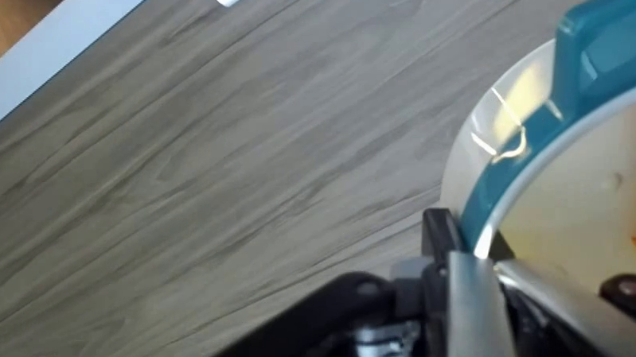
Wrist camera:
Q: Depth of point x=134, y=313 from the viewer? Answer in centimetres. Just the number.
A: 125.7
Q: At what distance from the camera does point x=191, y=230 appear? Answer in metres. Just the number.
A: 1.153
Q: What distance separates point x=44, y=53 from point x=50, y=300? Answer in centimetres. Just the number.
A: 55.2
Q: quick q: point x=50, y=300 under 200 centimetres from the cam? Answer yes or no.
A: Yes.
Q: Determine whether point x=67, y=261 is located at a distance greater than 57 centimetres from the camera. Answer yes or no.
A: Yes.
